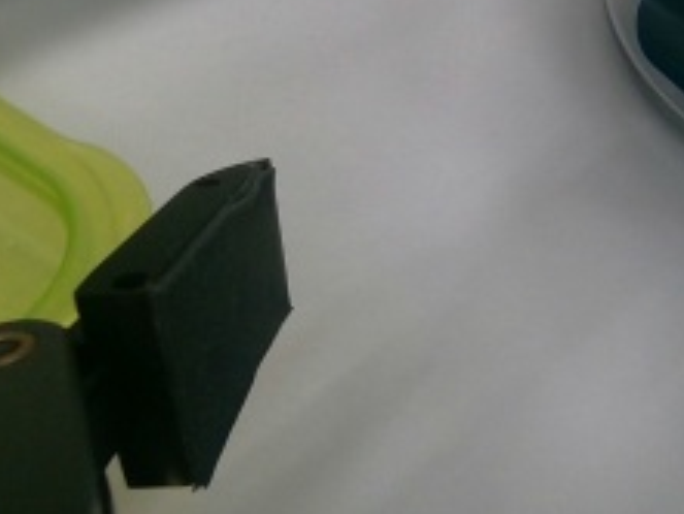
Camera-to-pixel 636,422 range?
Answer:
14.7 centimeters
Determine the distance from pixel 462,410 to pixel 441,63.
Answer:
9.7 centimeters
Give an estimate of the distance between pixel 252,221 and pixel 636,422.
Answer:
10.3 centimeters
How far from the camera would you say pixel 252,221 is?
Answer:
9.7 centimeters
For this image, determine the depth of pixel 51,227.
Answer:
16.9 centimeters
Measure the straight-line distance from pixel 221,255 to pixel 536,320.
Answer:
9.3 centimeters
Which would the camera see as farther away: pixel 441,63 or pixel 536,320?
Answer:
pixel 441,63
